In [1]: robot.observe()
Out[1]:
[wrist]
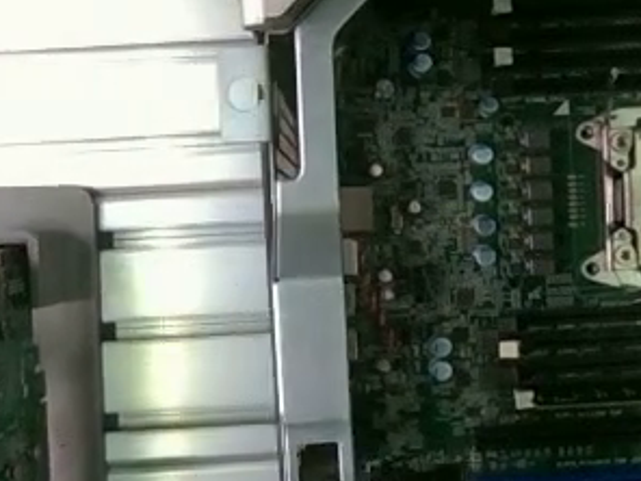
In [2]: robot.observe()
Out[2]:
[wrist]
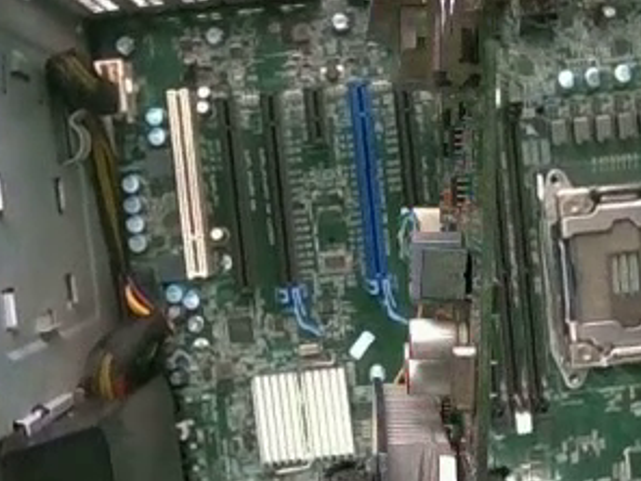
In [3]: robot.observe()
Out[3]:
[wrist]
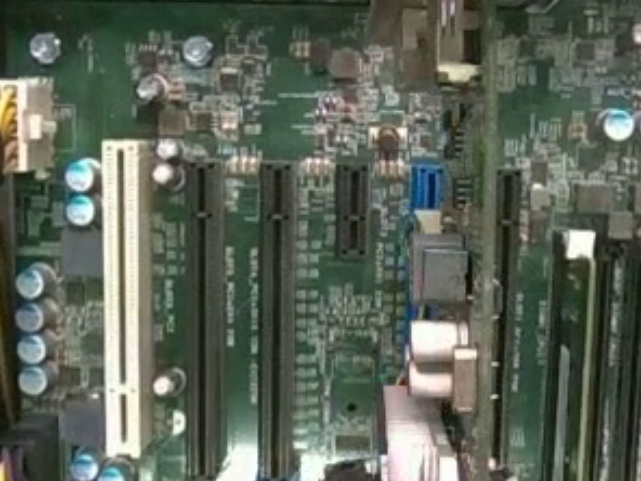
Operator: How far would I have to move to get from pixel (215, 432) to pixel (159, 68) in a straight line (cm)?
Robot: ~10 centimeters
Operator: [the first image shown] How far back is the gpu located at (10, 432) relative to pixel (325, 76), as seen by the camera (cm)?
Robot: ~10 centimeters
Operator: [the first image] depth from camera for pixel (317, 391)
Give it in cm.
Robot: ~20 centimeters
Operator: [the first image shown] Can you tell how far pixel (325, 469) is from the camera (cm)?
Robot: ~20 centimeters
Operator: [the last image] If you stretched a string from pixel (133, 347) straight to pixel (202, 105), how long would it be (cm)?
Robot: ~7 centimeters
